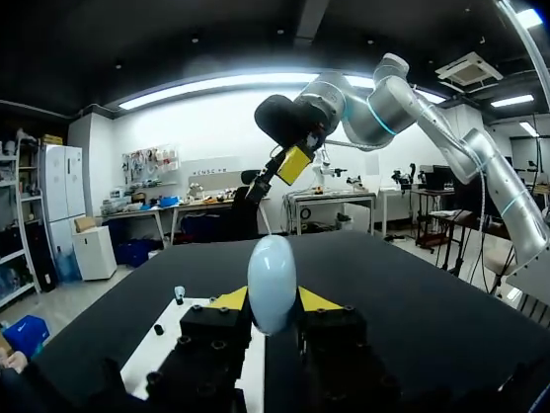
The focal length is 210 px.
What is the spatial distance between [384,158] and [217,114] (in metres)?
2.776

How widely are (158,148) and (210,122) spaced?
3.144 ft

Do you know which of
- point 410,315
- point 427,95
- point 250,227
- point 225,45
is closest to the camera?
point 410,315

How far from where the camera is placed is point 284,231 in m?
3.100

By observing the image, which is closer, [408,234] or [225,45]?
[225,45]

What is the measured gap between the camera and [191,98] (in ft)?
9.538

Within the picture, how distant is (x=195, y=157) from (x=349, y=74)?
2677 millimetres

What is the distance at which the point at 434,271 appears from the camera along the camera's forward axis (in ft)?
1.035

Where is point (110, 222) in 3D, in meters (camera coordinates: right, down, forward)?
(-2.516, 0.235, 2.441)

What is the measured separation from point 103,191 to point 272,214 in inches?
116.39

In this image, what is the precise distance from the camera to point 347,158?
3021mm

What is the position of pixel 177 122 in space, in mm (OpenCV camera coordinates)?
(-1583, -1375, 2920)

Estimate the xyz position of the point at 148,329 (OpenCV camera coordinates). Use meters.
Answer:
(-0.183, 0.177, 0.221)

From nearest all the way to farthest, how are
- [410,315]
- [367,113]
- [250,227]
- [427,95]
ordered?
1. [410,315]
2. [367,113]
3. [250,227]
4. [427,95]

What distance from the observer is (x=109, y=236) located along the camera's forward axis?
6.770 feet

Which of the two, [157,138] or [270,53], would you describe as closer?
[270,53]

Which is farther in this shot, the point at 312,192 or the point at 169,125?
the point at 169,125

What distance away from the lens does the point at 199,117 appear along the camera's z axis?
9.628 feet

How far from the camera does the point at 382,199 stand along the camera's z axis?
2669mm

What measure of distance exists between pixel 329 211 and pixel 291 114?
2.933 metres

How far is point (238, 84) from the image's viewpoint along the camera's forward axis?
278.2 centimetres

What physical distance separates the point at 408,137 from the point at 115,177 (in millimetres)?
5309

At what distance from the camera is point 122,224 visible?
8.823ft
